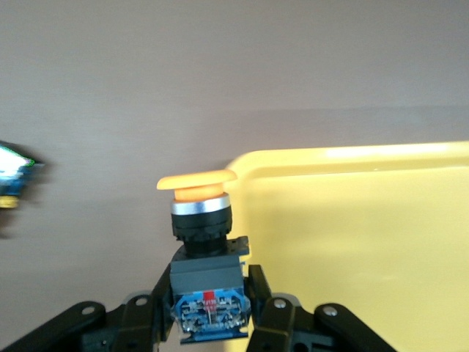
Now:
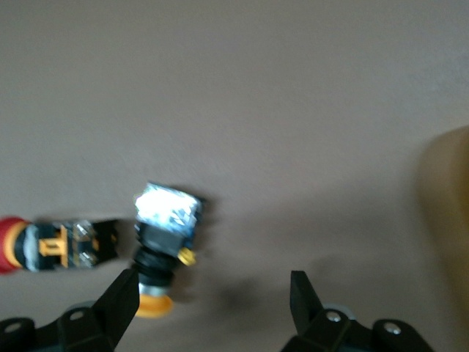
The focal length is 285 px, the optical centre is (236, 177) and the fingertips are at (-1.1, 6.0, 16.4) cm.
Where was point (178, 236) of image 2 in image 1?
[2, 184]
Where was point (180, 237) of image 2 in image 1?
[3, 185]
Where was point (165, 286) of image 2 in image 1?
out of view
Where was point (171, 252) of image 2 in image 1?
out of view
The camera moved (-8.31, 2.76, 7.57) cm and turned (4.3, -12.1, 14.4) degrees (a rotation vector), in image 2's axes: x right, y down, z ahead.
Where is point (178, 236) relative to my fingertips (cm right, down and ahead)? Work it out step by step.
Match in image 1: (2, 184)
Lens distortion: small
With the camera's turn undone = (2, 184) rotated by (-4.3, 12.1, -14.4) degrees = (97, 247)
Disparity in x = 97 - 178 = -81 px
Pixels from centre = 97 - 236 = -139 px
Depth = (focal length * move right - pixels from centre * move ahead) / disparity = (285 * (-8.31) - (-139) * 7.57) / (-81) = (-2368.35 - (-1052.23)) / (-81) = -1316.12 / (-81) = 16.2 cm
Right of the camera = (x - centre x) * depth / focal length = (178 - 236) * 16.2 / 285 = -3.3 cm
Down from the camera = (y - centre y) * depth / focal length = (236 - 177) * 16.2 / 285 = 3.4 cm
Offset = (right, down, depth) - fingertips = (-3.3, 3.4, 16.2) - (-1.1, 6.0, 16.4) = (-2.2, -2.6, -0.2) cm
Between the fingers? no
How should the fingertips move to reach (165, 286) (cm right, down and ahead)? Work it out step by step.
Match in image 1: out of view, so can't triangulate
Estimated depth: about 17.5 cm
Right of the camera = (x - centre x) * depth / focal length = (165 - 236) * 17.5 / 285 = -4.4 cm
Down from the camera = (y - centre y) * depth / focal length = (286 - 177) * 17.5 / 285 = 6.7 cm
Offset = (right, down, depth) - fingertips = (-4.4, 6.7, 17.5) - (-1.1, 6.0, 16.4) = (-3.3, 0.7, 1.1) cm
Between the fingers? maybe
